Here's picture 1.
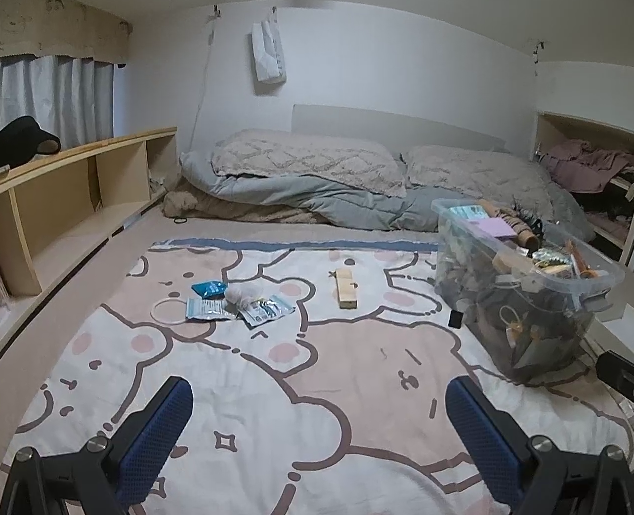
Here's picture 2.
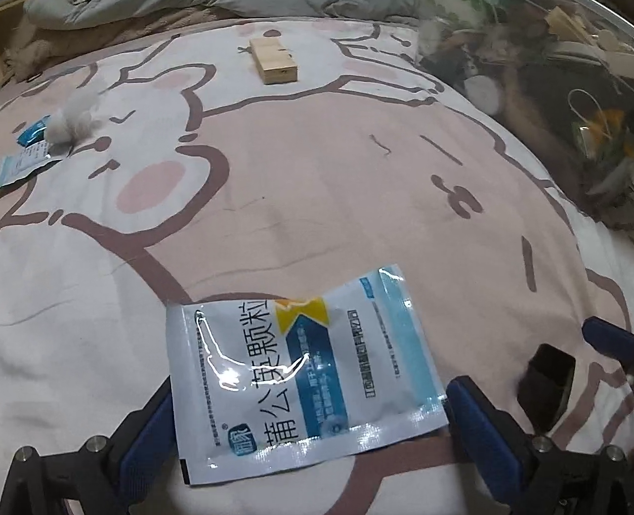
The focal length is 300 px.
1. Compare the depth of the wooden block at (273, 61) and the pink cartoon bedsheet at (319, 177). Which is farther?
The wooden block
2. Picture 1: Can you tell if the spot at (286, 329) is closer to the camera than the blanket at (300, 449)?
No
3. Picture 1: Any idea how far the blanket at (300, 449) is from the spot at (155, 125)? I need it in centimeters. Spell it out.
One hundred fifty-six centimetres
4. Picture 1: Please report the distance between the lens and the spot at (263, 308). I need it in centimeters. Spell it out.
Fifty-four centimetres
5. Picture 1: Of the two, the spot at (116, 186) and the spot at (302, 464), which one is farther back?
The spot at (116, 186)
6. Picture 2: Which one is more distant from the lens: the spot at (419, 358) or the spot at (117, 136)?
The spot at (117, 136)
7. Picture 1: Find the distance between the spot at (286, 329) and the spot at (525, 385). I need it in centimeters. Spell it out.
Forty-one centimetres
